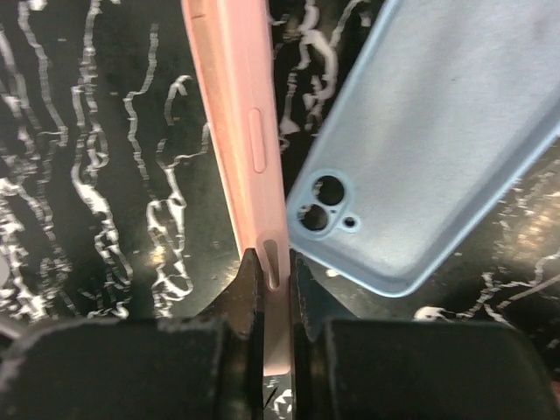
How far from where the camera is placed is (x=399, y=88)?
0.449ft

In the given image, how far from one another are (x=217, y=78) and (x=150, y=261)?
138 millimetres

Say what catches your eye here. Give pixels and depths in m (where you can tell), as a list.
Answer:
- matte blue case (437,131): 0.140 m
- smooth pink case (232,105)

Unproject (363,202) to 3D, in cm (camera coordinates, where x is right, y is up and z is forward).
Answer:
(3.8, 0.5, 16.3)

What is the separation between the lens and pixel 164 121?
0.583 ft

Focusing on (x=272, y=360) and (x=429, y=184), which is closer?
(x=272, y=360)

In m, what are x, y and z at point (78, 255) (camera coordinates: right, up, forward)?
(-0.151, -0.031, 0.250)

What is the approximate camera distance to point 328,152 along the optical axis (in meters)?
0.16

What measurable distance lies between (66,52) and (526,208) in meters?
0.23

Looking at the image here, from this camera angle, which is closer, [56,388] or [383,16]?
[56,388]

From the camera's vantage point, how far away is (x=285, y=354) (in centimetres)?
12.2

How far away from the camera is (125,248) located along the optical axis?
23.0cm

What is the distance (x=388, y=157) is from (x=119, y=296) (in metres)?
0.22

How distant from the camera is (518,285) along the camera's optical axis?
0.16 metres

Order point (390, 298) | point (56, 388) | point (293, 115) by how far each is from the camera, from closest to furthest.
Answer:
point (56, 388) → point (293, 115) → point (390, 298)

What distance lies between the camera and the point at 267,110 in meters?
0.09

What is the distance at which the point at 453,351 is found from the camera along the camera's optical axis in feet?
0.11

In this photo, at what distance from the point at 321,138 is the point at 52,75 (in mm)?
152
